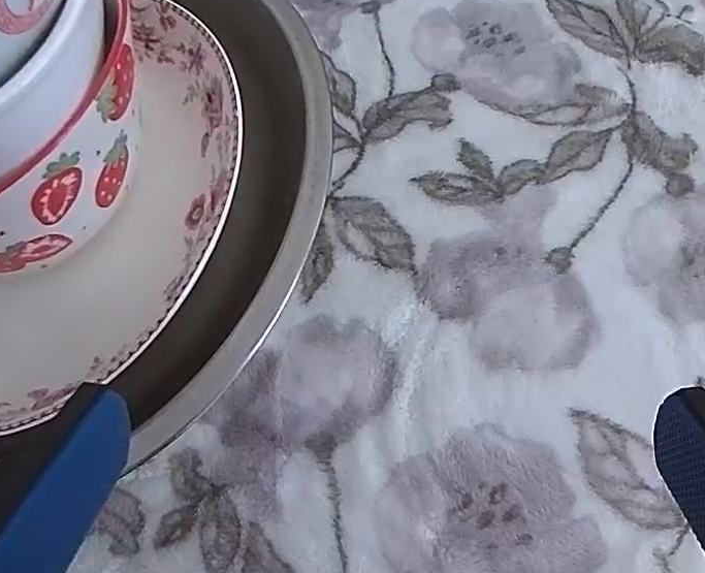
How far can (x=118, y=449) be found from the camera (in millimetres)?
104

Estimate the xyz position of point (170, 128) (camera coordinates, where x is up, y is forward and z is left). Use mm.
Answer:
(55, 216, 66)

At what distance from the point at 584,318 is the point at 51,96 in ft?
0.576

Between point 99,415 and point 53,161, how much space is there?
78mm

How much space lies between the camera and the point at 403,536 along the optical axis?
0.613ft

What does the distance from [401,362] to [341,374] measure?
20 mm

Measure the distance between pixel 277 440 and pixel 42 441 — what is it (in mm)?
119

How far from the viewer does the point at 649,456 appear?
18.5 cm

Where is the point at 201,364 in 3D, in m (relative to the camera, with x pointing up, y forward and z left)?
(-0.020, 0.158, 0.038)

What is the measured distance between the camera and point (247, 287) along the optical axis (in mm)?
166

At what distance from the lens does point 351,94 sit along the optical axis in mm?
253

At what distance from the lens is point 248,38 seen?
201mm

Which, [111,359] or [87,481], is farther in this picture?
[111,359]

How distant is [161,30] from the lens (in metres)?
0.215

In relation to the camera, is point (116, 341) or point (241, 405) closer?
point (116, 341)

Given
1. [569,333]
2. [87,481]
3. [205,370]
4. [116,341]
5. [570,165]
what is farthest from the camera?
[570,165]

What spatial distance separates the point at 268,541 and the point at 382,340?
77 mm

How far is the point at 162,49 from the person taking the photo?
0.717 ft

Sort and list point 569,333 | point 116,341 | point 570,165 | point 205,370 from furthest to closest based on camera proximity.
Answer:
point 570,165
point 569,333
point 116,341
point 205,370

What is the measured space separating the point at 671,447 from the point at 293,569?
0.420 ft

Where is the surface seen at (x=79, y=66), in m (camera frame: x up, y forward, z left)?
(0.052, 0.138, 0.067)

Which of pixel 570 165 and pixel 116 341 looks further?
pixel 570 165

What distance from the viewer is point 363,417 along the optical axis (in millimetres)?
202
